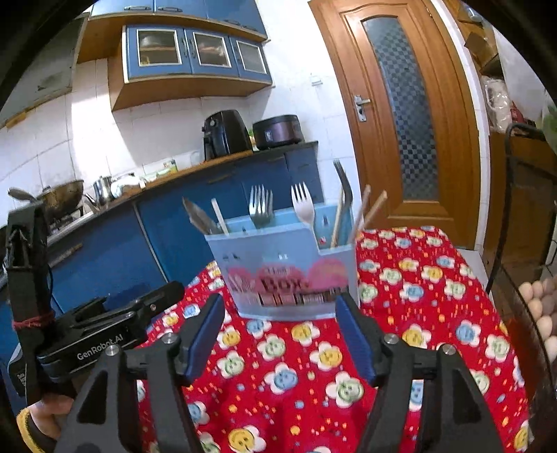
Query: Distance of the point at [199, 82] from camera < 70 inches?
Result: Yes.
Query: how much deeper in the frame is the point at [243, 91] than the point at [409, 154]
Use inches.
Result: 10
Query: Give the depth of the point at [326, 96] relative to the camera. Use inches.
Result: 47
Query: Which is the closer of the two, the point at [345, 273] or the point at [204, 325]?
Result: point at [204, 325]
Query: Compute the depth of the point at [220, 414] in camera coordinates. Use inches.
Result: 7
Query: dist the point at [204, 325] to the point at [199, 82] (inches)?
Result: 53
